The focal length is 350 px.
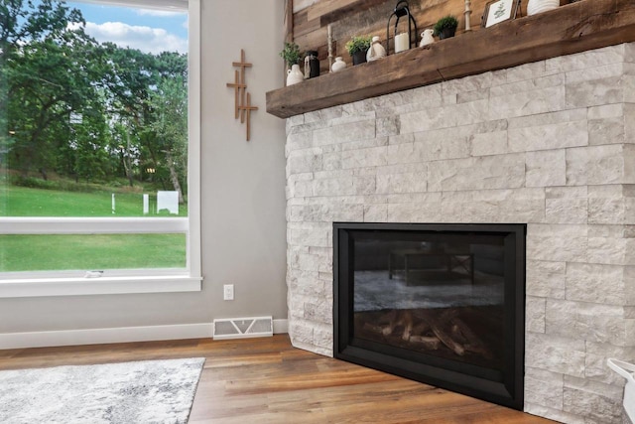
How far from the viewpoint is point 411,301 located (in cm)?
204

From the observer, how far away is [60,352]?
7.45 feet

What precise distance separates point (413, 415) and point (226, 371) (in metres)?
1.03

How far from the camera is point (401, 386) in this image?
6.00 feet

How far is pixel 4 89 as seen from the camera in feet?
7.93

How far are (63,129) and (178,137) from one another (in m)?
0.77

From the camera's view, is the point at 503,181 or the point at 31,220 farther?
the point at 31,220

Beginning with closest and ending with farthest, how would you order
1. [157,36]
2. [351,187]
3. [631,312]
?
1. [631,312]
2. [351,187]
3. [157,36]

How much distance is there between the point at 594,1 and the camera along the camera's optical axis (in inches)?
51.0

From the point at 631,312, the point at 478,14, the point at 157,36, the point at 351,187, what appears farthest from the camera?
the point at 157,36

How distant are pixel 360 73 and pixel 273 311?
1740 millimetres

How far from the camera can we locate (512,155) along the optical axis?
161 cm

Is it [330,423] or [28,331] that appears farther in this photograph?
[28,331]

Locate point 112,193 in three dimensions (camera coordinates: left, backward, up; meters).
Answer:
(1.48, -2.55, 0.14)

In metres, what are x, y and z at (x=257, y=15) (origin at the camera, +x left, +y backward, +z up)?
(0.44, -2.59, 1.44)

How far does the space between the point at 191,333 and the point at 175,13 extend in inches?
92.1

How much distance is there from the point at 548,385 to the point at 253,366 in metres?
1.48

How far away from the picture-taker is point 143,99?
2.60 m

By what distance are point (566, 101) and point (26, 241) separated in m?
3.28

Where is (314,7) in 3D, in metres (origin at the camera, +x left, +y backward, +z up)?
(0.02, -2.29, 1.32)

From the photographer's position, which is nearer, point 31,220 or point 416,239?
point 416,239

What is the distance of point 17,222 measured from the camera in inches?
95.3

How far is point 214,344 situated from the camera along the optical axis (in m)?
2.42
